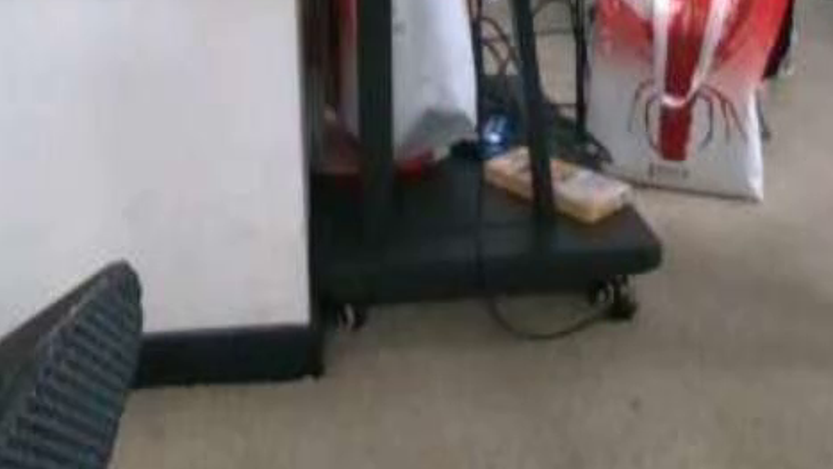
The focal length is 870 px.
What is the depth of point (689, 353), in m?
0.974
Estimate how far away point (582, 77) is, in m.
1.483
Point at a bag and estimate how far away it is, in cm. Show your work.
Position in the image: (691, 8)
Endpoints: (592, 48), (764, 69)
Apparent size = √((764 - 592)² + (69 - 48)²) = 173 px
Actual size ≈ 25.3 cm
Distance from the camera = focal length × actual size / apparent size = 870 × 25.3 / 173 = 127.2 cm
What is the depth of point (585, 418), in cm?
87.4
